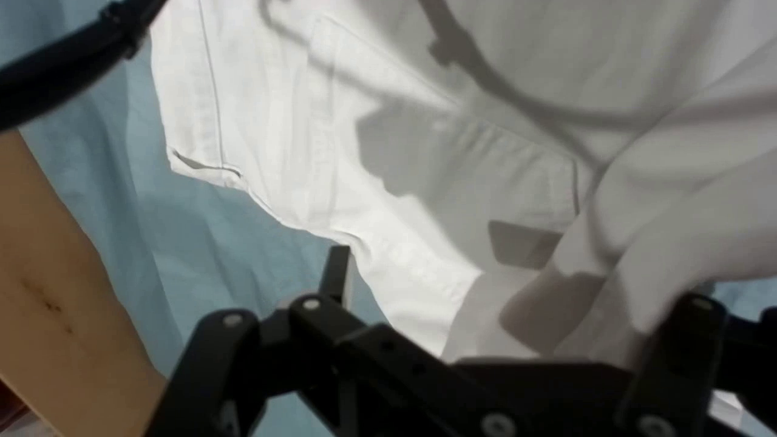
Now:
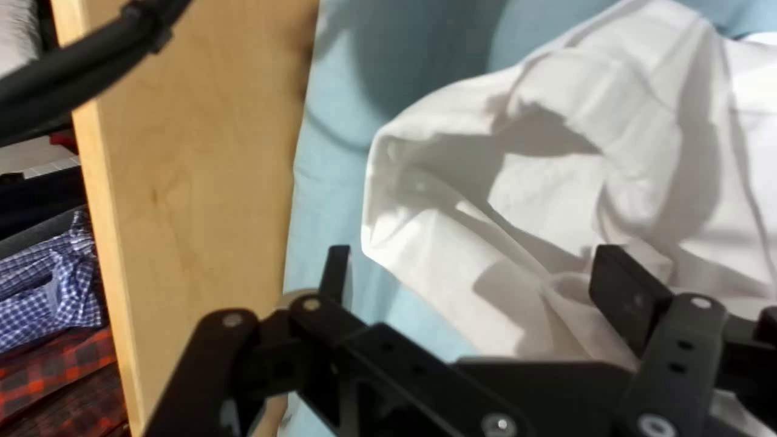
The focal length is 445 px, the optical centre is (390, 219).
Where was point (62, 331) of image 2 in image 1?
out of view
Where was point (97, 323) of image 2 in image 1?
out of view
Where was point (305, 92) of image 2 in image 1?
out of view
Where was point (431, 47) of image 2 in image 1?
out of view
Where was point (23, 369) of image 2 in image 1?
out of view
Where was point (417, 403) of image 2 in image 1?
on the gripper
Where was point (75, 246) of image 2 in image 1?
out of view
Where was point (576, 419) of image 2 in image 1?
on the gripper
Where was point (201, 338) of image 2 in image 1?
on the gripper
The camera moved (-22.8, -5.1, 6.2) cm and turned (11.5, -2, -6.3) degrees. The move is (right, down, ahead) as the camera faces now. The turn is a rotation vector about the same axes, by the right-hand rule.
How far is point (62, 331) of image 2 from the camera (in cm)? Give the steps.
Match in image 1: out of view, so can't triangulate
Depth by eye ≈ 69.6 cm
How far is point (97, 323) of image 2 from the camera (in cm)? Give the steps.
Match in image 1: out of view, so can't triangulate
Depth by eye ≈ 71.4 cm
